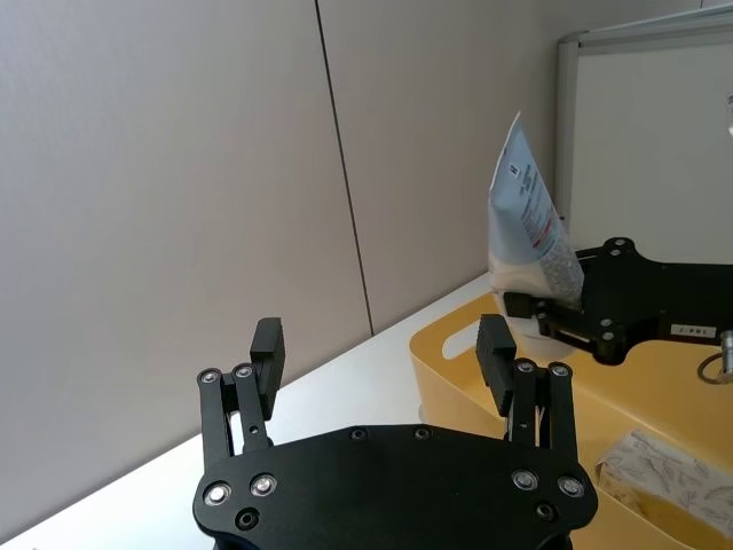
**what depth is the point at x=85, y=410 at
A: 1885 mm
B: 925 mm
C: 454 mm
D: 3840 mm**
C

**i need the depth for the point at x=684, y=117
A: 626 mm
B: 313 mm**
A

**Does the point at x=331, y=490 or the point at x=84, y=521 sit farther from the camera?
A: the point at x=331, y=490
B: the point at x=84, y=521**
B

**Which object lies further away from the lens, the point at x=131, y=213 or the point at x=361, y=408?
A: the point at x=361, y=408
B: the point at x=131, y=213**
A

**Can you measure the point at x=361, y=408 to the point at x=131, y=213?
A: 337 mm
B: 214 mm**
A

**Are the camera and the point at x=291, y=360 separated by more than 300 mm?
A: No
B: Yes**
B

